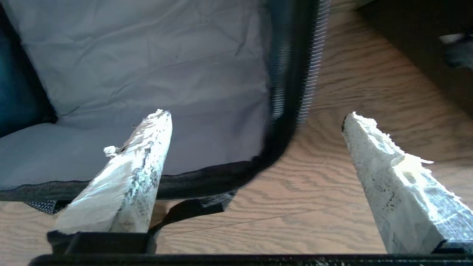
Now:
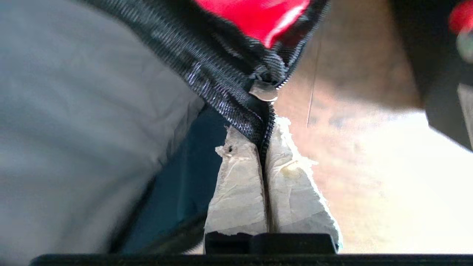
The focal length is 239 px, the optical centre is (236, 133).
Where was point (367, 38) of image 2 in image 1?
[415, 106]
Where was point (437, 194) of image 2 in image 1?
out of view
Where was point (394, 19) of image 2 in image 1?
[441, 83]
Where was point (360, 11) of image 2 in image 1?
[399, 86]
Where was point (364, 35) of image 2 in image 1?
[411, 105]
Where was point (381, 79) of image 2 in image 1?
[449, 139]
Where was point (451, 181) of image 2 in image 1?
out of view
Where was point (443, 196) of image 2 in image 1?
out of view
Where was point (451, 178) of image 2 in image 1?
out of view
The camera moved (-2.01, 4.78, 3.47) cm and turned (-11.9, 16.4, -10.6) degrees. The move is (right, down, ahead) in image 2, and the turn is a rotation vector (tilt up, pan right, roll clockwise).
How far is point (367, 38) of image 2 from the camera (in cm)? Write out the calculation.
Match in image 1: (415, 106)
Lens distortion: small
Corrected for the turn = (415, 106) rotated by (11.9, -16.4, 10.6) degrees = (334, 86)
Parallax in y = 86 - 38 = 48 px
Pixels from centre = 86 - 133 = -47 px
Depth = (focal length · move down - pixels from centre · move ahead) / parallax = (239 · 4.78 - (-47) · 3.47) / 48 = (1142.42 - (-163.09)) / 48 = 1305.51 / 48 = 27.2 cm
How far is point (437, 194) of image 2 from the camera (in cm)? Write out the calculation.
Match in image 1: out of view, so can't triangulate
Depth ≈ 40.8 cm
